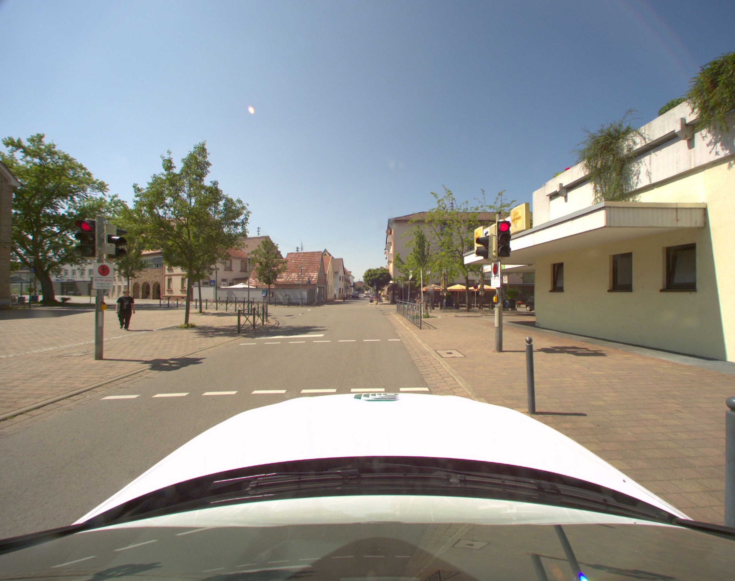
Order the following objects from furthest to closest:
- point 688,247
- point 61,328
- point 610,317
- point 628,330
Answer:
point 61,328
point 610,317
point 628,330
point 688,247

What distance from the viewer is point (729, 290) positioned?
5.19 metres

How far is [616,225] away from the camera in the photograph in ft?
18.2

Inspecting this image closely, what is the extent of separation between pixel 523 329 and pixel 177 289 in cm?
4716

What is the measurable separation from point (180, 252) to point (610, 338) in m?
15.6

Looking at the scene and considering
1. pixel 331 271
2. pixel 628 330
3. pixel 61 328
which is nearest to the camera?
pixel 628 330

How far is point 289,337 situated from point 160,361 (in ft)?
12.4

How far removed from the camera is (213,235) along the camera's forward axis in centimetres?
1058

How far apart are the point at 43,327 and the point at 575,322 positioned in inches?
816

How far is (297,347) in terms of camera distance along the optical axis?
7.53 m

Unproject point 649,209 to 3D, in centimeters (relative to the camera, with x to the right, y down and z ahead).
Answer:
(562, -158, 558)

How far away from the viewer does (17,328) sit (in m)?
11.0

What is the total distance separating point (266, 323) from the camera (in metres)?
14.5

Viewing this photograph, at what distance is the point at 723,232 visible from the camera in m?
5.28

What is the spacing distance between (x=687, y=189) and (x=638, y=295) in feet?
8.10

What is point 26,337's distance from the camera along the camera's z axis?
922 cm

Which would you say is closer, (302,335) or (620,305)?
(620,305)

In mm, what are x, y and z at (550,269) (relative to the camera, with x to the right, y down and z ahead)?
(6494, -700, 10056)

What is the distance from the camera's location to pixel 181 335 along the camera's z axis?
32.6 feet

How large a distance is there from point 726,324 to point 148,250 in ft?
57.7

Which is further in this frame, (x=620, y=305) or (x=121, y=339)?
(x=121, y=339)

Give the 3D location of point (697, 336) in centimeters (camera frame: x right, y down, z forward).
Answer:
(671, 98, 569)

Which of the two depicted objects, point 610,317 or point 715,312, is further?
point 610,317
